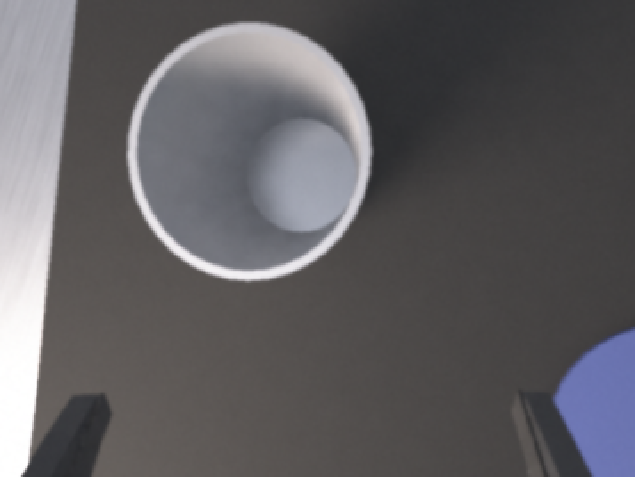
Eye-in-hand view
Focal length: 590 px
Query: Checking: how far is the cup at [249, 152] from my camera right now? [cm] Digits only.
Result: 29.9
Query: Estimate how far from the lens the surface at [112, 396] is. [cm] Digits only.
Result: 32.3
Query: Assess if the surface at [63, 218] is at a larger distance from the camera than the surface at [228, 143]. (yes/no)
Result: yes
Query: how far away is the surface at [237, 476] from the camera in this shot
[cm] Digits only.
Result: 31.1
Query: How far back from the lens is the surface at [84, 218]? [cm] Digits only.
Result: 32.4
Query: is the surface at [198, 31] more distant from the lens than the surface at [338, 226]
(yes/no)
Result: yes
